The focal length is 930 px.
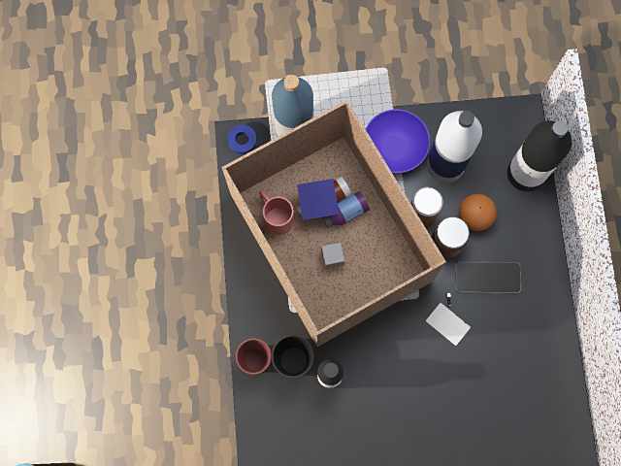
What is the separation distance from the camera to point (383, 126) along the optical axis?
216.8 centimetres

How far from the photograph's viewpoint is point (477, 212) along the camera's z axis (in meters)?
2.058

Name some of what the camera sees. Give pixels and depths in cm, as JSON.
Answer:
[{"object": "cup", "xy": [253, 356], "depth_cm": 206.1}, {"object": "mug", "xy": [277, 214], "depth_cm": 213.1}]

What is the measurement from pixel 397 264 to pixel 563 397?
1.519 feet

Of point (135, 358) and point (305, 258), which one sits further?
point (135, 358)

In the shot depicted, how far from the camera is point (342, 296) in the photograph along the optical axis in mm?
2091

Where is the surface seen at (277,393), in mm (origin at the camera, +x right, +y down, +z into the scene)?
(-73, 352, 2046)

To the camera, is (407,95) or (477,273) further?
(407,95)

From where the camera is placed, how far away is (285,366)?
80.92 inches

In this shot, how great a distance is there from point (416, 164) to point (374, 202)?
0.130 metres

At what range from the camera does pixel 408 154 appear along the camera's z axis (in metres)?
2.163

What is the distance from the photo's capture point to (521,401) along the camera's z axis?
203.9cm

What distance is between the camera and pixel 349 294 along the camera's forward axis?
209.1 centimetres

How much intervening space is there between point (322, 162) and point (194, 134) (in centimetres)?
98.1

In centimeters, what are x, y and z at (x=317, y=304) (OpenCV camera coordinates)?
(1.6, 15.9, 208.7)

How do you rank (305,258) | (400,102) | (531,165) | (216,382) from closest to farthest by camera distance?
1. (531,165)
2. (305,258)
3. (216,382)
4. (400,102)

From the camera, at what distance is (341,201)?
2.102 m

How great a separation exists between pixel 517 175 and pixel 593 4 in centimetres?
132.5
